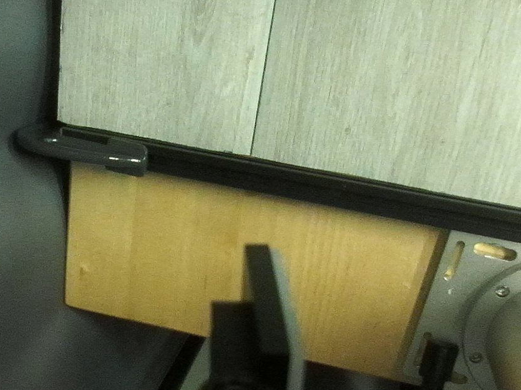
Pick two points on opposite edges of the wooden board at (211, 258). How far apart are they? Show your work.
True size ≈ 28.9 cm
Endpoints: (69, 227), (420, 305)
Size in pixels = √((420 - 69)² + (305 - 227)²) = 360 px
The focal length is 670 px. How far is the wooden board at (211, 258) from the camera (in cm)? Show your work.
Distance from the camera = focal length · true size / size in pixels = 670 · 28.9 / 360 = 53.8 cm
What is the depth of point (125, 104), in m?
0.514
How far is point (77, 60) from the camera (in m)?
0.512
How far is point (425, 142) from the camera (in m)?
0.470
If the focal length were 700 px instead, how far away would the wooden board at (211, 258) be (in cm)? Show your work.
Distance from the camera = focal length · true size / size in pixels = 700 · 28.9 / 360 = 56.2 cm
